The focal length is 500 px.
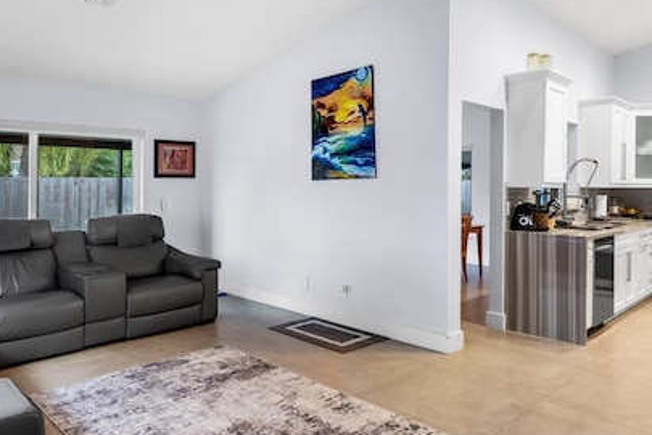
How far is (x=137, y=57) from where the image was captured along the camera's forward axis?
4808 mm

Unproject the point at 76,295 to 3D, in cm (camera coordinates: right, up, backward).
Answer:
(-206, -64, -391)

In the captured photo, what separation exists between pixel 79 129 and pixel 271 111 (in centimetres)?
216

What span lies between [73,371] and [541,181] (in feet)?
13.9

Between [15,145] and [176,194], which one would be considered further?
[176,194]

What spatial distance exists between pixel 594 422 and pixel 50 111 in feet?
17.5

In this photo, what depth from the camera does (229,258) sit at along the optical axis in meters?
6.14

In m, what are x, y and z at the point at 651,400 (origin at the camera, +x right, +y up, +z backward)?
(1.98, -1.12, -3.42)

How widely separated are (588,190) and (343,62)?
385 centimetres

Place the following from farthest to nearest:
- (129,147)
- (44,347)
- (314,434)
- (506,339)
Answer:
1. (129,147)
2. (506,339)
3. (44,347)
4. (314,434)

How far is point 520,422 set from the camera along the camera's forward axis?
3005 millimetres

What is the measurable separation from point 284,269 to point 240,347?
1451 millimetres

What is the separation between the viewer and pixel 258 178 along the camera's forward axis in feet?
18.6

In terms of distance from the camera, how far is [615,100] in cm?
592

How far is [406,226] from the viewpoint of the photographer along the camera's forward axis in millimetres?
4326

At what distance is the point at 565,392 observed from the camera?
3471 millimetres

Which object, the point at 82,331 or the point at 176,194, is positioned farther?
the point at 176,194

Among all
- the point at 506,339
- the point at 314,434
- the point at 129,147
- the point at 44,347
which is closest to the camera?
the point at 314,434

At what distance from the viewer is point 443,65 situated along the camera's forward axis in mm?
4003

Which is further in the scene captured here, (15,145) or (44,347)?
(15,145)

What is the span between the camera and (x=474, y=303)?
5.82 m

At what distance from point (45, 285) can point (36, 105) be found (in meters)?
2.01

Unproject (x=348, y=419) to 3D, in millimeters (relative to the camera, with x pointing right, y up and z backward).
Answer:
(109, -1136, -2916)
